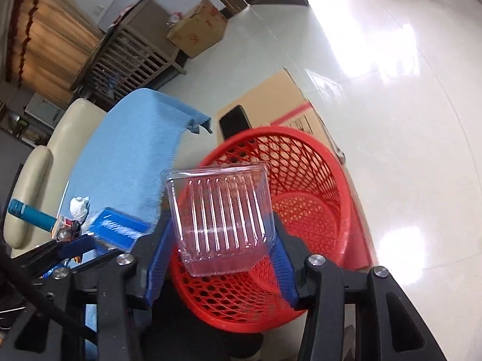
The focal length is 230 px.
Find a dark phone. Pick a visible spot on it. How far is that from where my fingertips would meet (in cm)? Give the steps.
Where the fingertips would meet: at (218, 218), depth ≈ 12.9 cm
Dark phone: at (234, 121), depth ≈ 52.3 cm
Forward = object depth - fingertip depth = 52.3 - 12.9 = 39.4 cm
Right of the fingertips ≈ 4.0 cm
Down from the fingertips ≈ -11.6 cm
Total distance = √(forward² + right² + down²) = √(39.4² + 4.0² + (-11.6)²) = 41.3 cm
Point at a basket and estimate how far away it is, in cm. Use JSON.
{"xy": [310, 195], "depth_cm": 29.7}
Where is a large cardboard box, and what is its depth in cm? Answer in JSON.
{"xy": [201, 27], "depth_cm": 188.6}
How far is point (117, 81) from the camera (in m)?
2.368
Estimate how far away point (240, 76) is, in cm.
144.5
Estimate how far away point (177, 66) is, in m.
2.095
